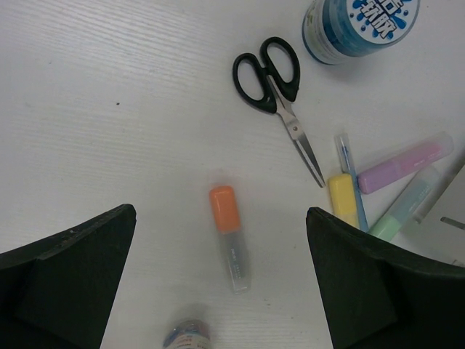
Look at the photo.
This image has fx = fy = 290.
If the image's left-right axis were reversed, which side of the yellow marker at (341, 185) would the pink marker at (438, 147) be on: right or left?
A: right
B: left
B
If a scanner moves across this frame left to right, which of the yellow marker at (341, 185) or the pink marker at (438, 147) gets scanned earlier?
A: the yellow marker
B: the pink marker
A
